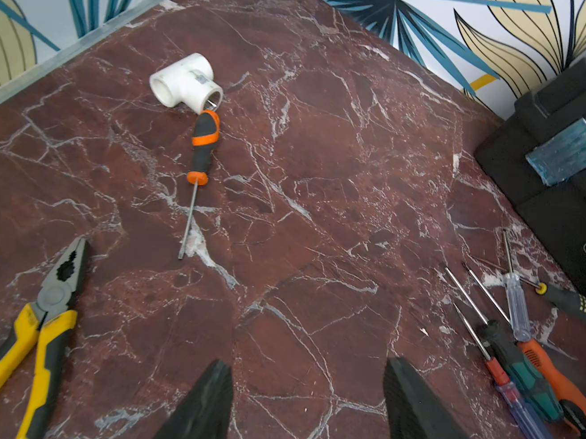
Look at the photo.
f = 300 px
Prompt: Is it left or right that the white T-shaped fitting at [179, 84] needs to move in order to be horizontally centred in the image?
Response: right

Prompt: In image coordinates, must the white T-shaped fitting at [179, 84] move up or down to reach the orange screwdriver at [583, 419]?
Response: down

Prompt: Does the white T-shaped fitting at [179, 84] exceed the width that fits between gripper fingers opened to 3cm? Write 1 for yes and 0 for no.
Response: 1

